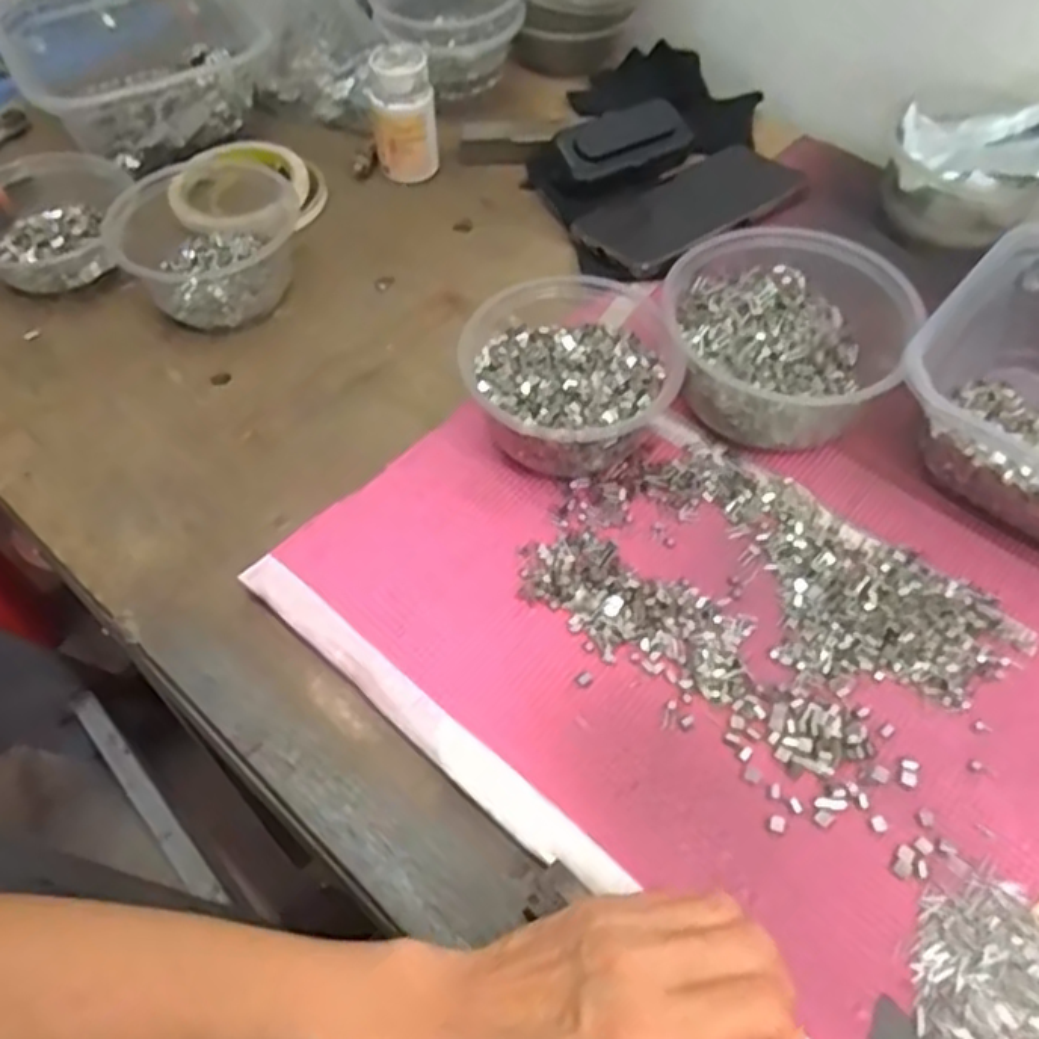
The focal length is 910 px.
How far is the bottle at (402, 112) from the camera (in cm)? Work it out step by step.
Edges: (391, 43), (417, 183)
Actual span ≈ 10.2 cm
Span in pixels = √((417 − 391)² + (183 − 43)²) = 142 px
Depth = focal length × actual span / span in pixels = 910 × 10.2 / 142 = 65.4 cm
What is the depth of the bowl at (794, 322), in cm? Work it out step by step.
Edges: (664, 313), (926, 313)
Actual span ≈ 14.8 cm
Span in pixels = 926 − 664 = 262 px
Depth = focal length × actual span / span in pixels = 910 × 14.8 / 262 = 51.4 cm
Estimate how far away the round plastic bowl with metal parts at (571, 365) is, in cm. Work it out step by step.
Edges: (458, 370), (684, 370)
Actual span ≈ 12.3 cm
Span in pixels = 684 − 458 = 226 px
Depth = focal length × actual span / span in pixels = 910 × 12.3 / 226 = 49.5 cm
